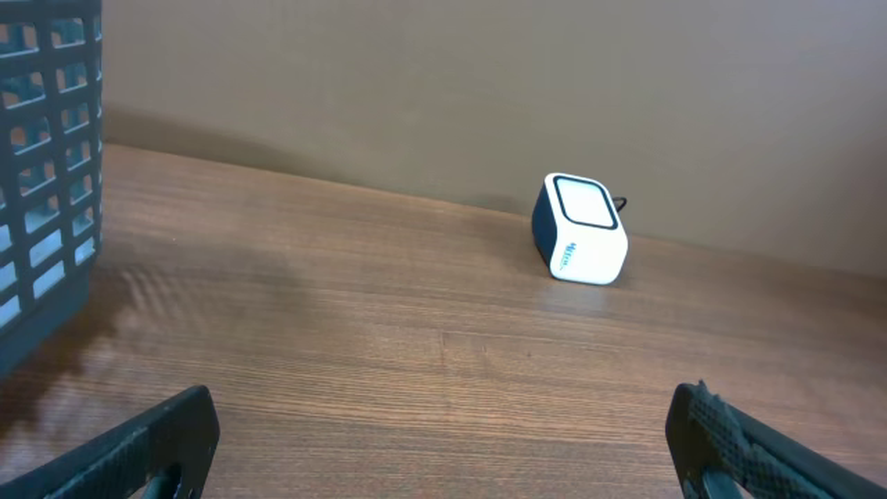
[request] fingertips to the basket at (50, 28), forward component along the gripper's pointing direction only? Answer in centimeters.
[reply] 17.3
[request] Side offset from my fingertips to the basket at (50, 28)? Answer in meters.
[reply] left 0.192
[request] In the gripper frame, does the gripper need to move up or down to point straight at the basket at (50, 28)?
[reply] up
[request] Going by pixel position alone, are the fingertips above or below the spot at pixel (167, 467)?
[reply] above
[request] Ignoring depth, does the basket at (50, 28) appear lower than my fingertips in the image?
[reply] no
